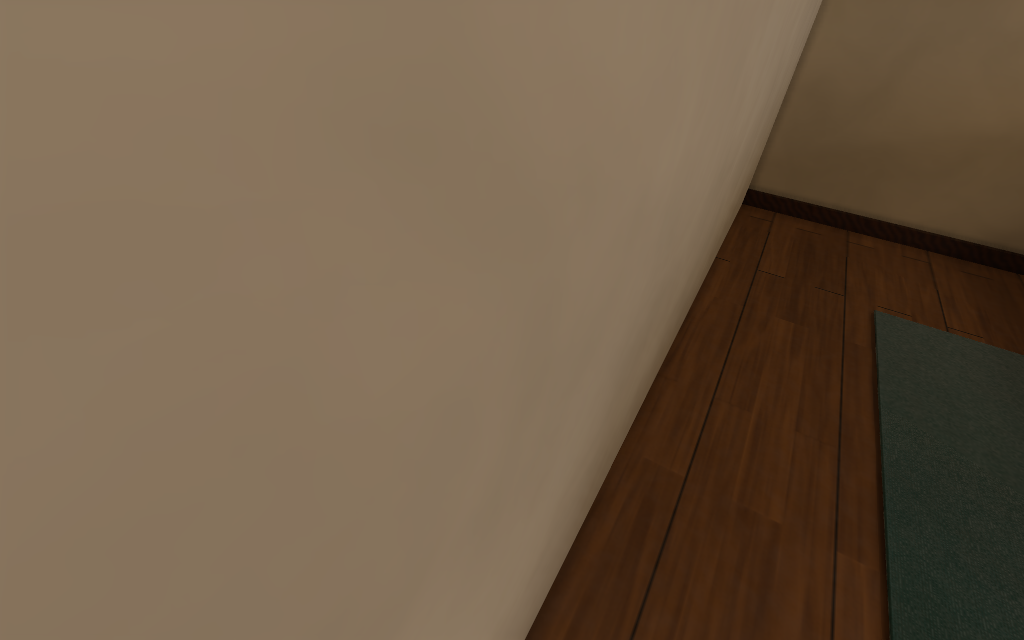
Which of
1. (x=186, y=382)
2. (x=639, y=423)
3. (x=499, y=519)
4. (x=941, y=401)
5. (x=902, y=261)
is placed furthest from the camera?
(x=902, y=261)

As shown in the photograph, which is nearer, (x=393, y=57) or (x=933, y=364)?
(x=393, y=57)

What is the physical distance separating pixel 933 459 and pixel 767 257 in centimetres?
121.9

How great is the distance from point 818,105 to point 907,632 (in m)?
2.469

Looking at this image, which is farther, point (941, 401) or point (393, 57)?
point (941, 401)

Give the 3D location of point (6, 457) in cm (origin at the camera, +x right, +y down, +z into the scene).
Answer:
(-8.9, 2.4, 8.1)

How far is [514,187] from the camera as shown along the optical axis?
0.207 m

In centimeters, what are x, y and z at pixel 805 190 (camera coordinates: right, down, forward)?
(173.5, -76.5, 270.3)

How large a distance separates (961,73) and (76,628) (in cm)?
323.2

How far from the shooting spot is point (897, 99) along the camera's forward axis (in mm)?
2294

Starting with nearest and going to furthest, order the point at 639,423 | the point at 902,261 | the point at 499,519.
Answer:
the point at 499,519 < the point at 639,423 < the point at 902,261

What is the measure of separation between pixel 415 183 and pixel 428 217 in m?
0.015

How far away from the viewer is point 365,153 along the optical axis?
126 millimetres

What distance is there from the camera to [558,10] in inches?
7.26

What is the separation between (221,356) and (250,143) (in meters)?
0.050

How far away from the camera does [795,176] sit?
2693mm

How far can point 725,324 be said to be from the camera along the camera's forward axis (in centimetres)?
191.2

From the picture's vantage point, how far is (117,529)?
103mm

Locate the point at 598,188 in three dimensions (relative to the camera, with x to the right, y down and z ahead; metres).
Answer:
(0.059, -0.089, 0.311)

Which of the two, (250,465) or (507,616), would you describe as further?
(507,616)

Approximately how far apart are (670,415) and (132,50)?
159.6cm

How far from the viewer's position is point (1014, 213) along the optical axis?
7.513ft

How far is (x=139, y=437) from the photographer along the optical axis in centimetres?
10.0
